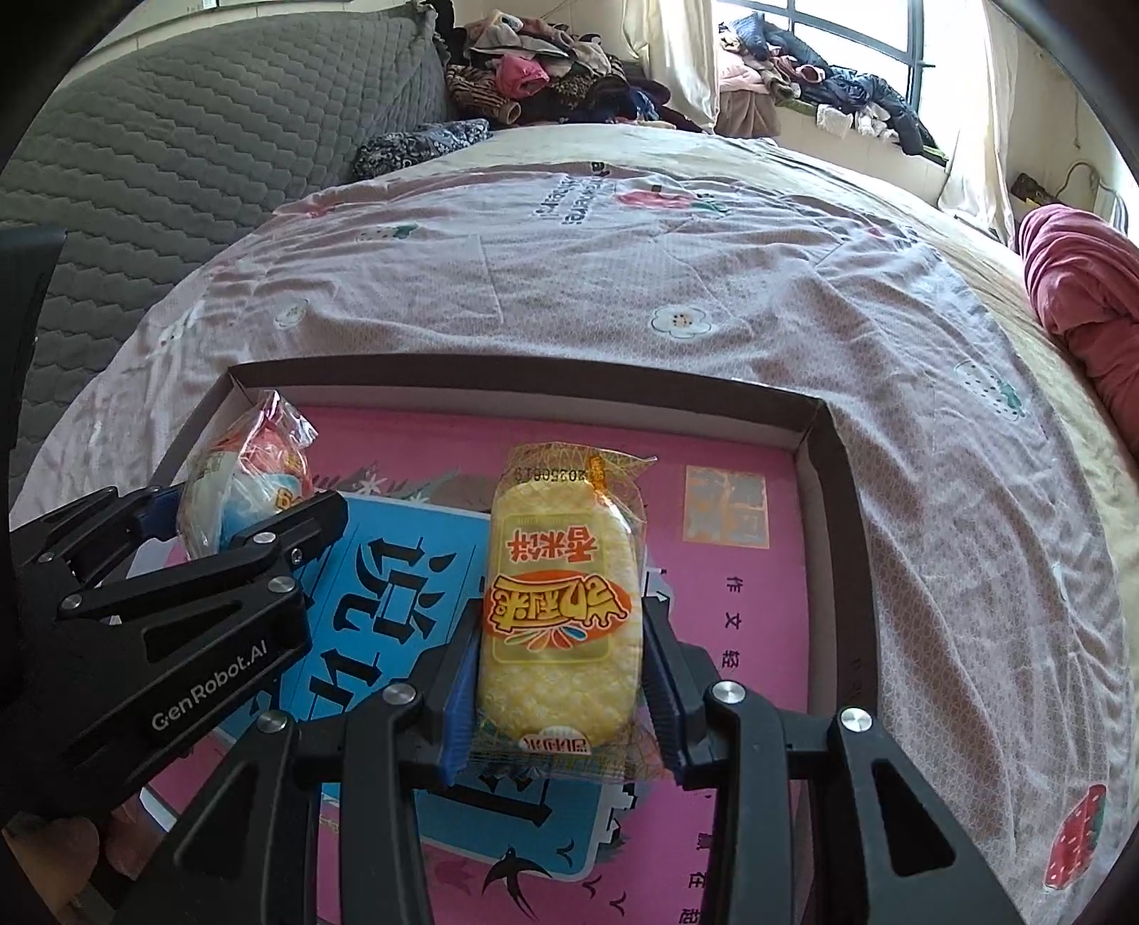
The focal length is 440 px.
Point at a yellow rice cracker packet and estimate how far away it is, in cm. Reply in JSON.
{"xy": [559, 666], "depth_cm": 8.8}
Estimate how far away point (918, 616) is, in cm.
11.7
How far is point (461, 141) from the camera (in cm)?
72.9
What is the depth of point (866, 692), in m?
0.095
